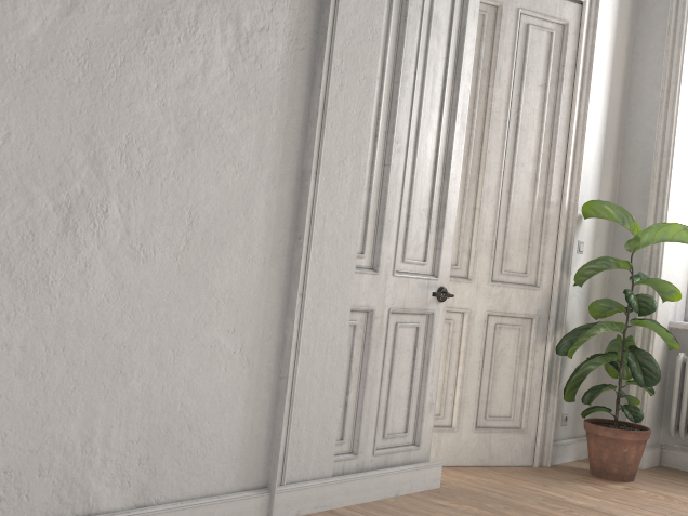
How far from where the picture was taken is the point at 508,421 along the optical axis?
566 centimetres

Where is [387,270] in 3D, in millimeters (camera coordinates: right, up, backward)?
(208, -61, -4526)

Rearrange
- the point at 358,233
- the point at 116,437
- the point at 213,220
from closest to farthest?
1. the point at 116,437
2. the point at 213,220
3. the point at 358,233

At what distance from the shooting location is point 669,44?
6.07m

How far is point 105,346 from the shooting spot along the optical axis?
3.34 meters

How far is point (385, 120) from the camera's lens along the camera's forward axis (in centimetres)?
445

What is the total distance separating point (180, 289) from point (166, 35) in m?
0.92

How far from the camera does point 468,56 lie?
16.0 feet

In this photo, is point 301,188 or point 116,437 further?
point 301,188

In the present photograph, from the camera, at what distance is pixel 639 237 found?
5629 mm

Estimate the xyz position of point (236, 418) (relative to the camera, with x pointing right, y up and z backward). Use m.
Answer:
(-0.43, -0.63, -3.84)

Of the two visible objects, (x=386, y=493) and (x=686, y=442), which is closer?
(x=386, y=493)

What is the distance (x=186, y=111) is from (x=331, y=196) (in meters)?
0.86

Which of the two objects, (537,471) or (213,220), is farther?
(537,471)

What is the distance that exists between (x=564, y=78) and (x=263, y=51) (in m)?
2.53

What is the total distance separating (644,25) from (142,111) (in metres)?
4.05

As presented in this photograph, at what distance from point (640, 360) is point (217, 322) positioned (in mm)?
2877

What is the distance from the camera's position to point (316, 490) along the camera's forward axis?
4199mm

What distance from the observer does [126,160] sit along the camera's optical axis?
3.34 meters

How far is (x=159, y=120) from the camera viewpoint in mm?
3429

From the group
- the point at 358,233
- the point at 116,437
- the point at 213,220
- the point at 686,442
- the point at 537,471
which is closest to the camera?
the point at 116,437

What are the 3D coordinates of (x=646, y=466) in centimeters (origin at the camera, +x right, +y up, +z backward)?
(192, -132, -604)

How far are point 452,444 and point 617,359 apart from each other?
3.98 ft
